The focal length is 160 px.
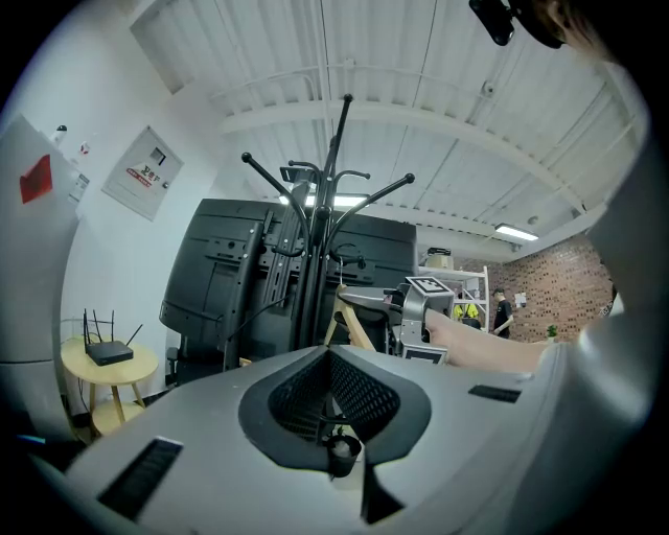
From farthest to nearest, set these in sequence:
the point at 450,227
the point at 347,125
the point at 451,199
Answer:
the point at 450,227 → the point at 451,199 → the point at 347,125

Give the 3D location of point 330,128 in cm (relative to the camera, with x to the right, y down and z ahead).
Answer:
(-0.9, -138.4, 132.4)

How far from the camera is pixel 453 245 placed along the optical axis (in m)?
2.807

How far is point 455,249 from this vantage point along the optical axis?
9.176 ft

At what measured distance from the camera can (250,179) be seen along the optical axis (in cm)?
222.3

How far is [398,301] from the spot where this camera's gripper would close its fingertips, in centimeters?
16.3

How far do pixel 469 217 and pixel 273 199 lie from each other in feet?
12.225

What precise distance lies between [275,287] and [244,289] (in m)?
0.104

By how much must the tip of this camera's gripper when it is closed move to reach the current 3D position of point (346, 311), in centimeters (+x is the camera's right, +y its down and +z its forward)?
(1.6, 2.7, 14.3)

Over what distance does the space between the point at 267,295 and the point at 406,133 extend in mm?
1944

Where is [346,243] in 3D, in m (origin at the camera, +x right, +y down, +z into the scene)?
(0.055, -0.072, 0.584)

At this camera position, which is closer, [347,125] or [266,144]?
[347,125]

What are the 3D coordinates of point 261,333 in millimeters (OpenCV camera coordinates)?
(-249, 253, 510)

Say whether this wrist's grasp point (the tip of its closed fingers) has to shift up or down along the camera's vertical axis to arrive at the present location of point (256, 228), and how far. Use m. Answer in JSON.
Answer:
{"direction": "up", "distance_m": 0.178}

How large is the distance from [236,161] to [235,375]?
257.0 centimetres

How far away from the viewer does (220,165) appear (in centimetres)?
143.8

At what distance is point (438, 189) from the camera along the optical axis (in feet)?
6.426

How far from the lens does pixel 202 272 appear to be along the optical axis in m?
0.593

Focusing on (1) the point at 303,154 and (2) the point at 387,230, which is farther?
(1) the point at 303,154

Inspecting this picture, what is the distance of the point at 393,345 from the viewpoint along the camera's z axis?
0.196 metres

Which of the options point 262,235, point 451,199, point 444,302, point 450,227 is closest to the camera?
point 444,302

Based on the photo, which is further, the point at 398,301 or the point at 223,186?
the point at 223,186

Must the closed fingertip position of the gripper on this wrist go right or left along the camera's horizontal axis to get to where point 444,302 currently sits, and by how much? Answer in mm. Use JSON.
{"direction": "right", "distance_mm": 181}

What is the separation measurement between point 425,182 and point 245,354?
8.608 feet

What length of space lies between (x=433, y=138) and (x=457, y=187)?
959 millimetres

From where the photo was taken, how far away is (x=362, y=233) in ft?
2.320

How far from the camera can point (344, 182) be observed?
2.217m
